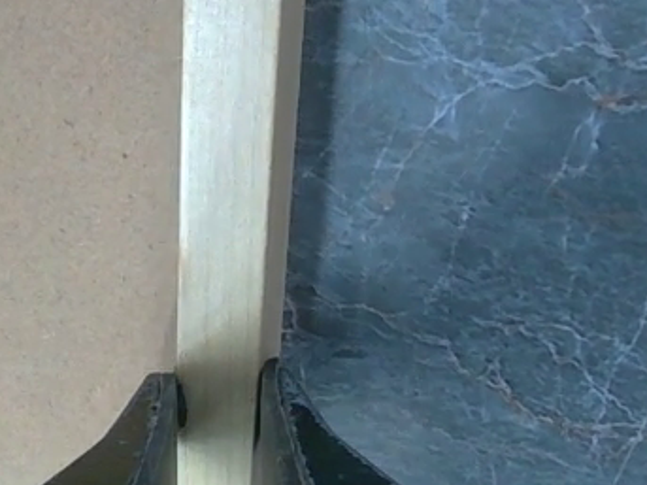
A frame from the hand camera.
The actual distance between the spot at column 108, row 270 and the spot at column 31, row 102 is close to 3.4 cm.
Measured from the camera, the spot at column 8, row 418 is 17.2 cm away.
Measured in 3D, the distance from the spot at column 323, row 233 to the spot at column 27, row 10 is 6.4 cm.
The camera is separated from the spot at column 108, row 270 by 15.4 cm.
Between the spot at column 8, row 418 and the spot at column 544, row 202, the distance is 11.9 cm.
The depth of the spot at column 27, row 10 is 13.9 cm.
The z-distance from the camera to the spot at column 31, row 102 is 14.4 cm.
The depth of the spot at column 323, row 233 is 14.5 cm.
